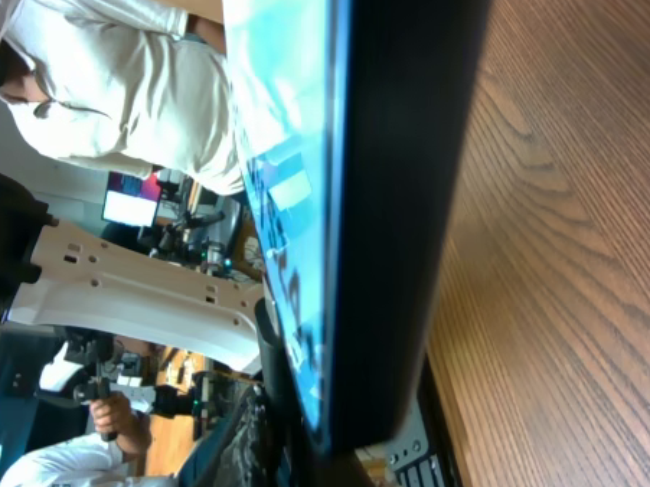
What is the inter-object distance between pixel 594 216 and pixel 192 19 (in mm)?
859

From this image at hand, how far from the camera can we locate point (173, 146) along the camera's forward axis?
3.176ft

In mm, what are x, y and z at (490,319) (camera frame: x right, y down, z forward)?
(135, 62, 392)

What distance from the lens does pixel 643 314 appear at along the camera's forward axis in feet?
0.926

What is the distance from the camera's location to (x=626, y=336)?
290 mm

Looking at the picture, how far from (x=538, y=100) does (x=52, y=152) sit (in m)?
0.955

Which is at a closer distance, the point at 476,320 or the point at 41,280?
the point at 41,280

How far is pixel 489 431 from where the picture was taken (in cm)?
37.3

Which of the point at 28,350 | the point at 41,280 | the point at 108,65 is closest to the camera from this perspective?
the point at 41,280

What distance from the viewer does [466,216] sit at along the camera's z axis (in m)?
0.444

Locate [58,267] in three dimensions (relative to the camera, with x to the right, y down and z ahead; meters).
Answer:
(-0.178, 0.016, 0.300)

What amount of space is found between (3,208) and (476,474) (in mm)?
401

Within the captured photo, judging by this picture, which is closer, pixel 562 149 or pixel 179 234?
pixel 562 149

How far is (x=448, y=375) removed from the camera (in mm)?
426

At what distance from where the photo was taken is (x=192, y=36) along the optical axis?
3.117 feet

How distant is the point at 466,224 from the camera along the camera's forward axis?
442mm

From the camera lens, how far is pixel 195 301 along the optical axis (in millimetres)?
352

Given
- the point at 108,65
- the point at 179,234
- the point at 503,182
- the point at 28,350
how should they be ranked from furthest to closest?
the point at 28,350
the point at 179,234
the point at 108,65
the point at 503,182

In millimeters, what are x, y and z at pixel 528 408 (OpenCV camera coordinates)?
(145, 118, 343)

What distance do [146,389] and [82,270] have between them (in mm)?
1140

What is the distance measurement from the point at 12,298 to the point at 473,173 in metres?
0.388

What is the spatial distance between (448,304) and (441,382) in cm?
7.1

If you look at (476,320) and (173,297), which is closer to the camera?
(173,297)
